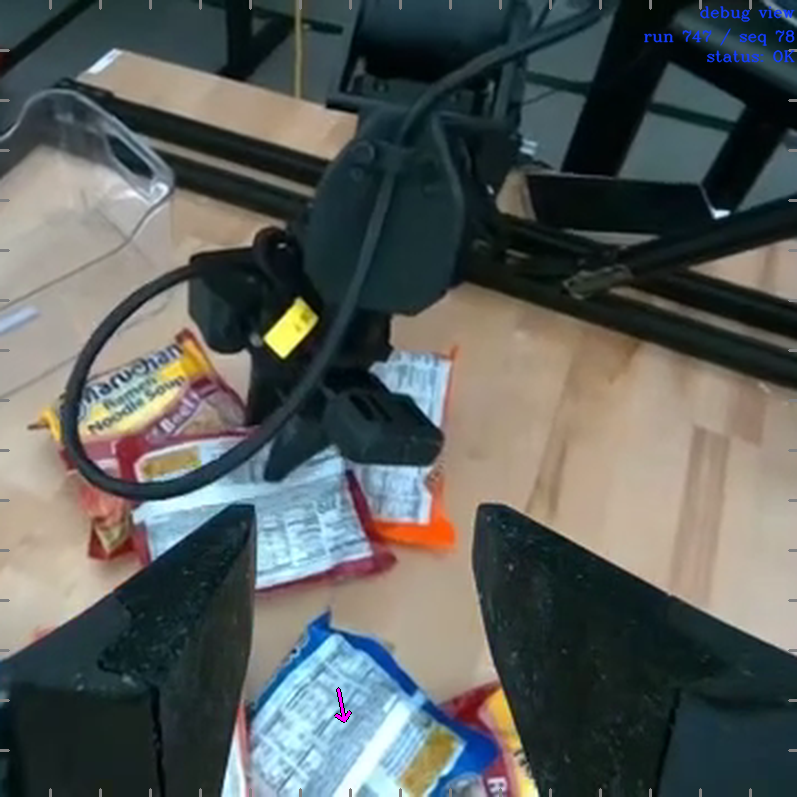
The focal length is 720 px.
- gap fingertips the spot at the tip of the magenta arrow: 29.3 cm
